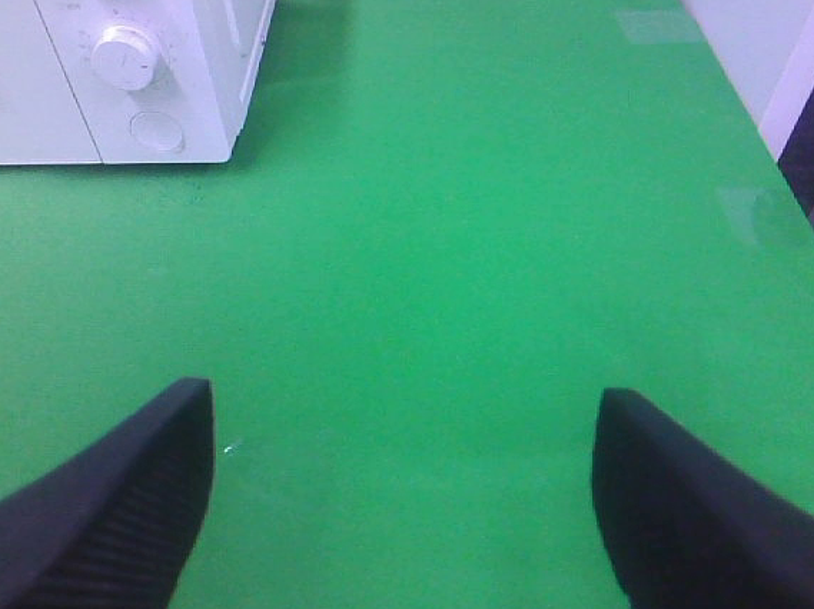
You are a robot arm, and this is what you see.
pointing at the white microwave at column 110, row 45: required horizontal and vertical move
172 millimeters left and 31 millimeters up, roughly.
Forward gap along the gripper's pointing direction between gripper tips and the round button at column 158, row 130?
Still 392 millimeters.
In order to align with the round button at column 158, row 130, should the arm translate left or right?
Left!
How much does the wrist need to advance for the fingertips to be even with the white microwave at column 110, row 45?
It's 347 millimeters.
